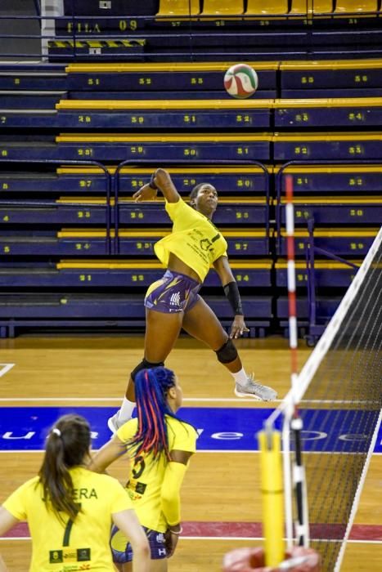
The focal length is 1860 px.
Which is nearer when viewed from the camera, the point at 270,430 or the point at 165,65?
the point at 270,430

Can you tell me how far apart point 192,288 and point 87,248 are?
10659 mm

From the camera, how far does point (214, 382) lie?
832 inches

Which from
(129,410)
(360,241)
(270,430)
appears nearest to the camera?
(270,430)

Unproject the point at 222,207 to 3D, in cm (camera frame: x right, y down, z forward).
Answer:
(44, -112, 2667)

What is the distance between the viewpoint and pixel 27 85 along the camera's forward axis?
28.5 metres

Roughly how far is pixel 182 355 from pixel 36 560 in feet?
53.8

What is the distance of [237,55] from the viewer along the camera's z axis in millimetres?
29441

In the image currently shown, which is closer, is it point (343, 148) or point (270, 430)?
point (270, 430)

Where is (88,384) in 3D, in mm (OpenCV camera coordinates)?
(-1142, 1101, 20832)

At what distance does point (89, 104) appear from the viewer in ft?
91.1

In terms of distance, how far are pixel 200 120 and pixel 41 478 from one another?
2021cm

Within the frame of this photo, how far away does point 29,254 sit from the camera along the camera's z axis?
1054 inches

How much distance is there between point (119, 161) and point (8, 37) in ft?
11.6

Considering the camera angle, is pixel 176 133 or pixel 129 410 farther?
pixel 176 133

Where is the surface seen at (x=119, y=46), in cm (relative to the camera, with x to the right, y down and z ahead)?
(-114, -382, 2966)

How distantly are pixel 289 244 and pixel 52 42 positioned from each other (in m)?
23.9

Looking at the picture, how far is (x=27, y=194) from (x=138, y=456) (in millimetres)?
19324

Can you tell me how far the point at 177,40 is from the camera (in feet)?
97.9

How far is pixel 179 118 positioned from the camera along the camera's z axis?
27289 mm

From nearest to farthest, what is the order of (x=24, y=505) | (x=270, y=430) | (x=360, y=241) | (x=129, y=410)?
(x=270, y=430)
(x=24, y=505)
(x=129, y=410)
(x=360, y=241)

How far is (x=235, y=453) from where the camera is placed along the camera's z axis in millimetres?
15976

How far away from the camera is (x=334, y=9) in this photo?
96.5 ft
